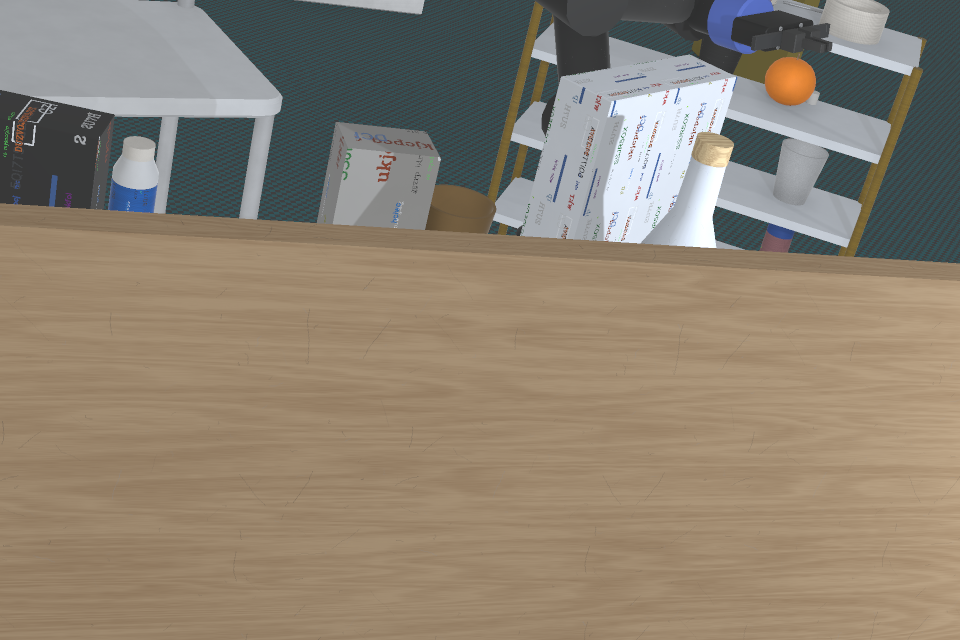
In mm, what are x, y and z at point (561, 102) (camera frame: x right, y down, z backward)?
(68, -182, -1322)

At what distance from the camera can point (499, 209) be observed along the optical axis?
260.8cm

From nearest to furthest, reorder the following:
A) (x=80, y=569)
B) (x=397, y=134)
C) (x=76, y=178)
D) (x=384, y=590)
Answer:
(x=80, y=569), (x=384, y=590), (x=76, y=178), (x=397, y=134)

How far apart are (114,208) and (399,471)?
32.97 inches

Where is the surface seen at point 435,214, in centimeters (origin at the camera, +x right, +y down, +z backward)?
(-4.2, -10.0, -148.8)

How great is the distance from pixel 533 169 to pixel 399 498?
2.871 metres

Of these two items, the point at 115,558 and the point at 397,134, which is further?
the point at 397,134

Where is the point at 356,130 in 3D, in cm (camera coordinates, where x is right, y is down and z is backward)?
(-11.4, -17.5, -145.7)

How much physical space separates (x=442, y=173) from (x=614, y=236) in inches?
82.47

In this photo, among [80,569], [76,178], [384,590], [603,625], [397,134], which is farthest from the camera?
[397,134]

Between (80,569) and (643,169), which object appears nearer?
(80,569)

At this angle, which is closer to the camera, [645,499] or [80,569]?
[80,569]

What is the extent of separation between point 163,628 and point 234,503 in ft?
0.259

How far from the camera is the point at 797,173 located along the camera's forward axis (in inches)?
97.91

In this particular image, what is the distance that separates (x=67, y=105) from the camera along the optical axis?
1.405 meters

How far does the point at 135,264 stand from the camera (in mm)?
660

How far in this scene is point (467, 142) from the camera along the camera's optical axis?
3.658 metres

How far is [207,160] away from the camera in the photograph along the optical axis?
325.4 centimetres

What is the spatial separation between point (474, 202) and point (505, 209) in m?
1.074

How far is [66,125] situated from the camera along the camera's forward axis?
136.7cm

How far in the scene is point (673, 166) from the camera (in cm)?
141.4

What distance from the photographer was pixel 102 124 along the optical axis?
4.546 ft

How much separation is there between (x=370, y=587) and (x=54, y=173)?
711mm
